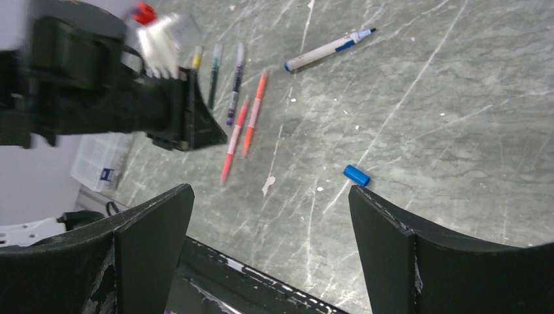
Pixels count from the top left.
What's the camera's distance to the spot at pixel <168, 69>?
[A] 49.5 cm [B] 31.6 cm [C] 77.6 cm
B
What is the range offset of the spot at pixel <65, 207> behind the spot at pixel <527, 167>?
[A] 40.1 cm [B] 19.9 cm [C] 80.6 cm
A
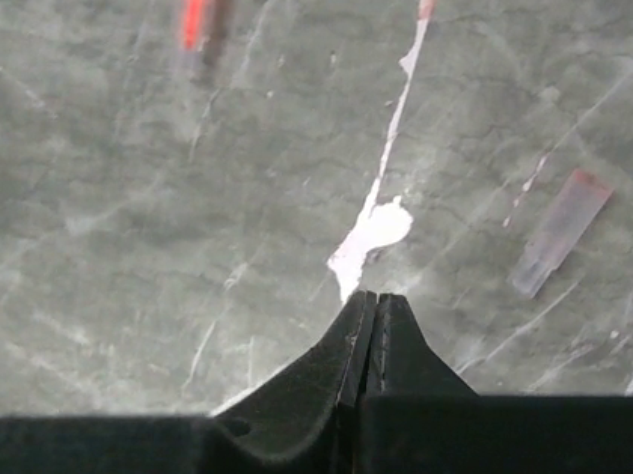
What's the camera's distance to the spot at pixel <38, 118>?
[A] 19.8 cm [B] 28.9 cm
A
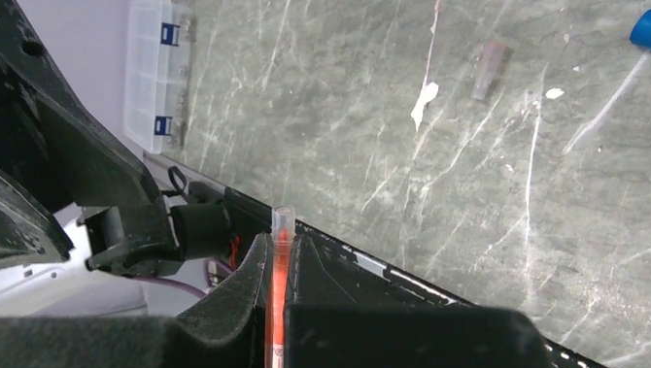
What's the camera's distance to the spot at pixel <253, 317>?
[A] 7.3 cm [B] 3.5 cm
A
